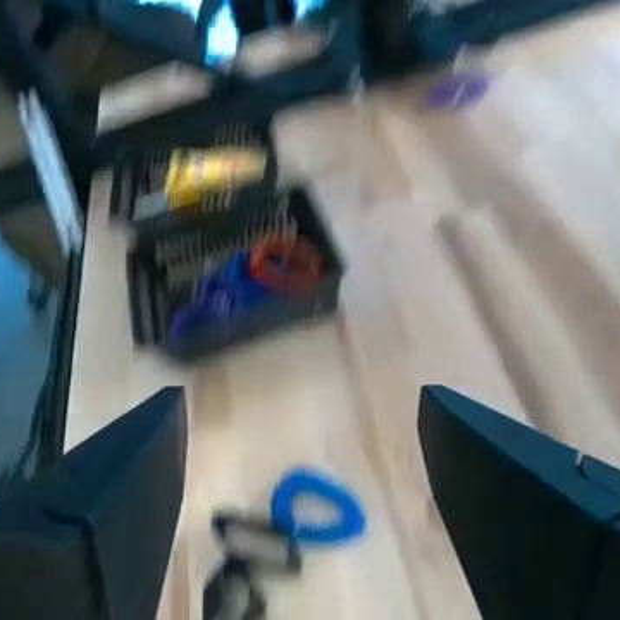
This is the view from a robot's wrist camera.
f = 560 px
distance left right from fingers to the tray at (171, 257), in inches?
left 3
After going 7.6 inches forward, am I still short of the tray at (171, 257)? (yes/no)
Yes
